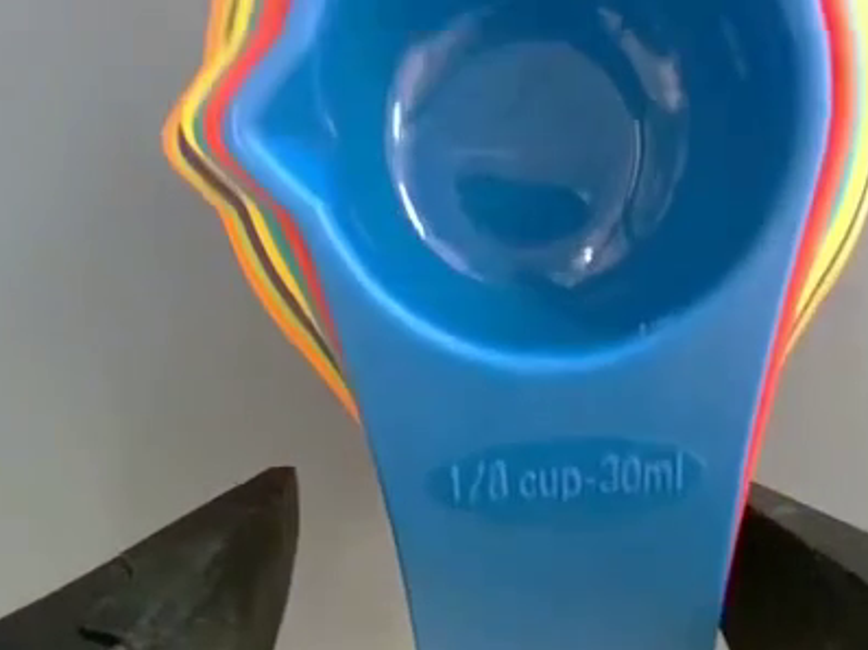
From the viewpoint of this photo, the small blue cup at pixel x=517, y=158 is 8 cm away.
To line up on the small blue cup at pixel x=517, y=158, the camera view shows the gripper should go up.
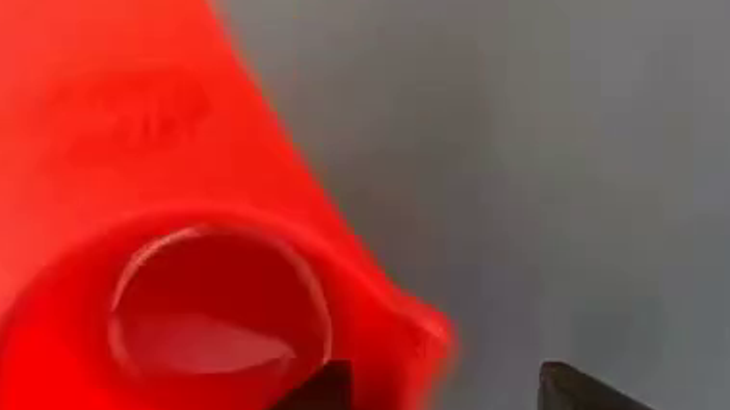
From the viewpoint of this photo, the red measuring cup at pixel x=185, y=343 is 12 cm away.
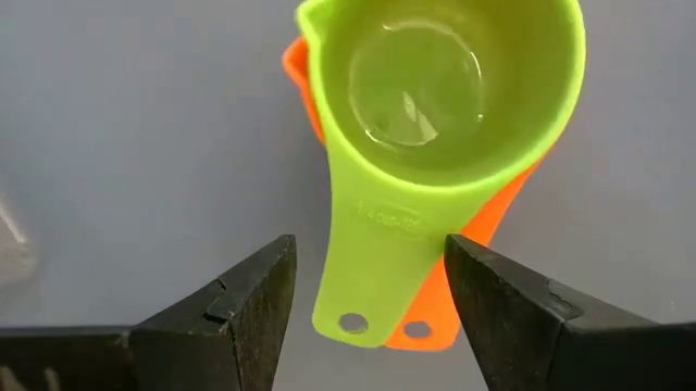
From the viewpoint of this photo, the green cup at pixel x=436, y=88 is 14 cm away.
